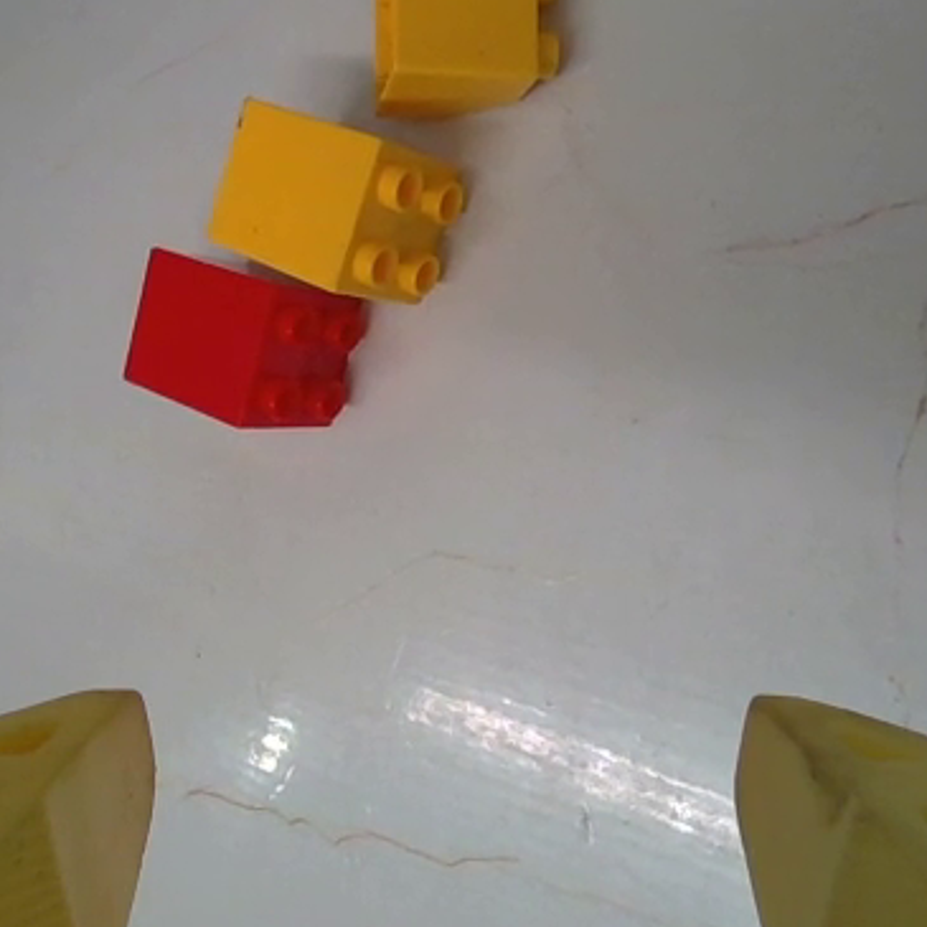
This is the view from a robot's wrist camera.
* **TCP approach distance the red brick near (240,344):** 0.122 m
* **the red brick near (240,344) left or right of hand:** left
